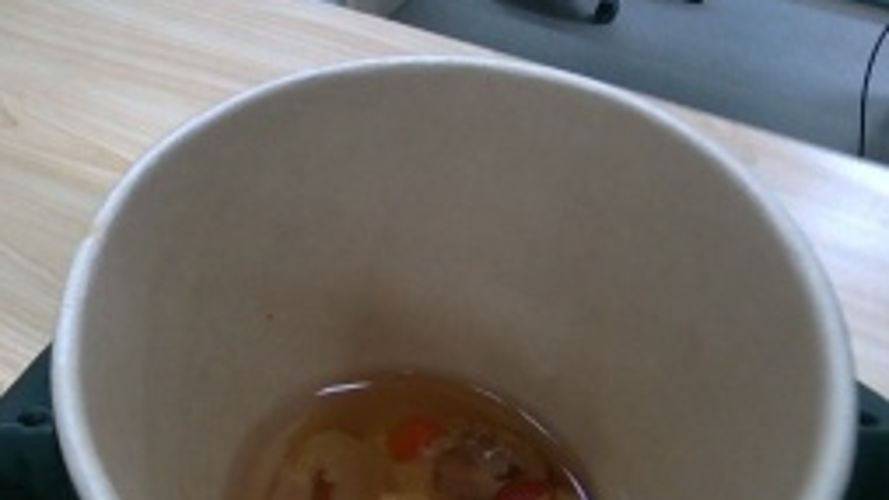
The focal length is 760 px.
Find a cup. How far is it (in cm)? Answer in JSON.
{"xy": [446, 218], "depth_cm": 11.7}
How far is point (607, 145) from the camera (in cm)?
9.4
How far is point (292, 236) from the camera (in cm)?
11.1
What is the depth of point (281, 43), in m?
0.393
